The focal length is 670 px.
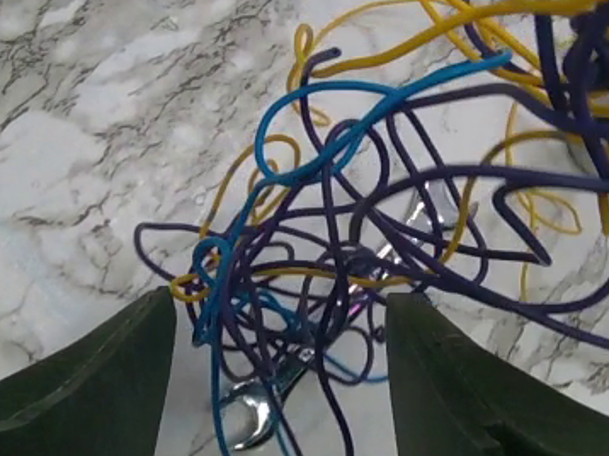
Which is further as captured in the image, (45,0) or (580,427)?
(45,0)

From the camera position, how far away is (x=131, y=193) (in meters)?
0.24

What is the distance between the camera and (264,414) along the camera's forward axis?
0.24 metres

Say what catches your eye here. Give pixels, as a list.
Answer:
- knot (424, 176)

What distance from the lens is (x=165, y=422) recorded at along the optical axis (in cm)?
8.5

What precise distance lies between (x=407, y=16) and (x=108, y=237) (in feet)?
0.55

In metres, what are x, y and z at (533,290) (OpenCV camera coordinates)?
(0.103, 0.028, 0.299)

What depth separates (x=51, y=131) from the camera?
9.16 inches

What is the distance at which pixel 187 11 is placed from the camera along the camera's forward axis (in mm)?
262

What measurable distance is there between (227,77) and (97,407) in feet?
0.65

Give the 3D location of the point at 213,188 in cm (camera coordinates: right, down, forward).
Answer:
(-3.4, -1.5, 25.1)

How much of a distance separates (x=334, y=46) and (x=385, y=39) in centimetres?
2.6

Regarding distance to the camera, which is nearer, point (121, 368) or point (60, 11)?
point (121, 368)

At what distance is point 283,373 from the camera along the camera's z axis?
0.24 m

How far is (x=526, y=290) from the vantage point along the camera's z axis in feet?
0.98

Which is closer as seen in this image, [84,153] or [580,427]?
[580,427]

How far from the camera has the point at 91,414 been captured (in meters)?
0.08

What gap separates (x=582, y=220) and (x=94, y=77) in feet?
0.75
